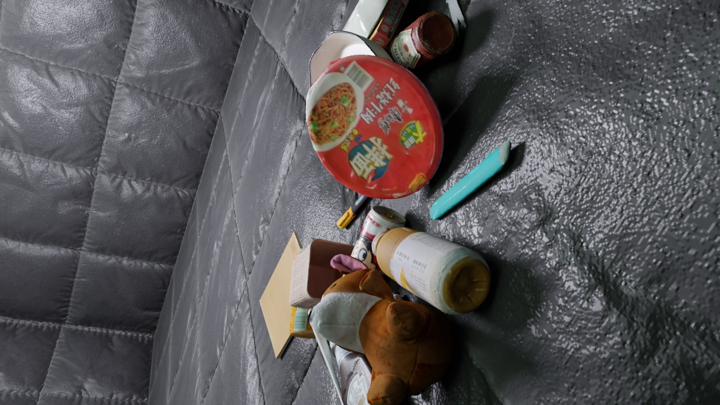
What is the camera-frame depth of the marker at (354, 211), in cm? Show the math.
Edges: (366, 196), (338, 227)
True size across the line of sight ≈ 6.8 cm
Apparent size = √((366 - 338)² + (227 - 196)²) = 42 px
Focal length ≈ 520 px
Depth = focal length · true size / apparent size = 520 · 6.8 / 42 = 84.2 cm
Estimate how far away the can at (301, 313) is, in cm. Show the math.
Edges: (296, 257), (313, 338)
True size across the line of sight ≈ 14.1 cm
Apparent size = √((313 - 296)² + (338 - 257)²) = 83 px
Depth = focal length · true size / apparent size = 520 · 14.1 / 83 = 88.3 cm
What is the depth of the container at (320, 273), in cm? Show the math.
Edges: (329, 240), (300, 307)
True size across the line of sight ≈ 11.2 cm
Apparent size = √((329 - 300)² + (307 - 240)²) = 73 px
Depth = focal length · true size / apparent size = 520 · 11.2 / 73 = 79.8 cm
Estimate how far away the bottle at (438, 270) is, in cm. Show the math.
Edges: (377, 235), (484, 300)
True size across the line of sight ≈ 14.0 cm
Apparent size = √((484 - 377)² + (300 - 235)²) = 125 px
Depth = focal length · true size / apparent size = 520 · 14.0 / 125 = 58.2 cm
